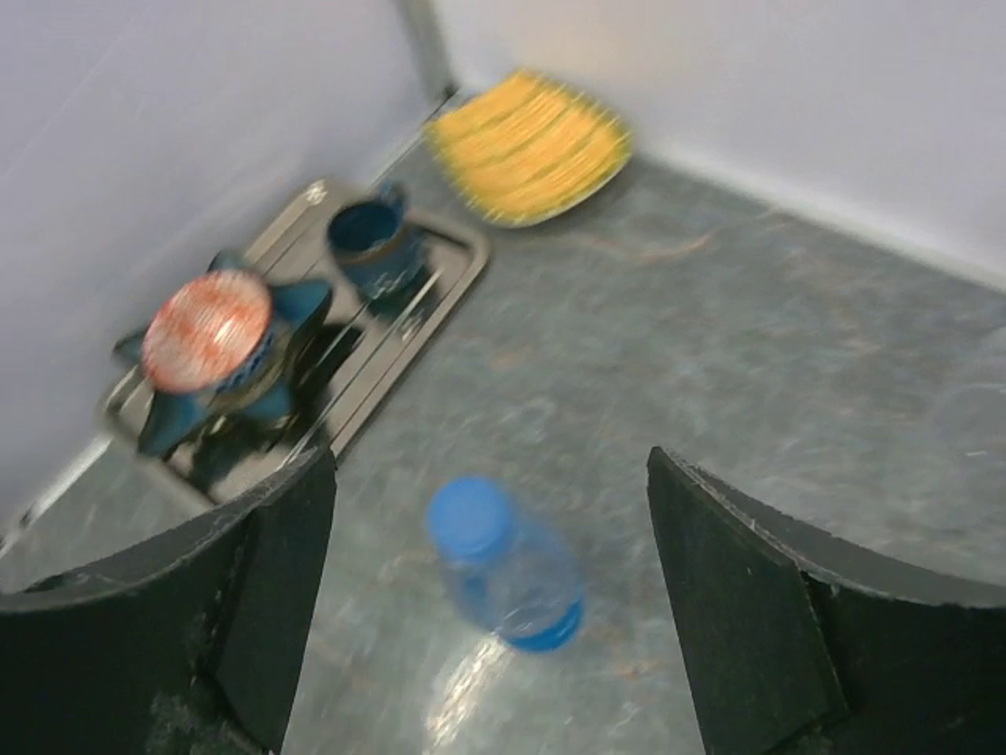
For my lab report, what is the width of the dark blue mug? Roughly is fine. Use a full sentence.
To fit around the dark blue mug, the fingers should spread 3 inches.

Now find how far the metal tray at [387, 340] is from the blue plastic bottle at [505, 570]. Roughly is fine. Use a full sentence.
The blue plastic bottle at [505, 570] and the metal tray at [387, 340] are 14 inches apart.

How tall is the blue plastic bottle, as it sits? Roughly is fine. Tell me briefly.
The blue plastic bottle stands 9 inches high.

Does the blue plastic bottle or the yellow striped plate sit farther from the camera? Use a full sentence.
Of the blue plastic bottle and the yellow striped plate, the more remote from the camera is the yellow striped plate.

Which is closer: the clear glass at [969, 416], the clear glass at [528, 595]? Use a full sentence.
For the clear glass at [969, 416] versus the clear glass at [528, 595], closer to the camera is the clear glass at [528, 595].

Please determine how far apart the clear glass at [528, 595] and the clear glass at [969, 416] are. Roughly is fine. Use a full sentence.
The clear glass at [528, 595] and the clear glass at [969, 416] sit about 14 inches from each other.

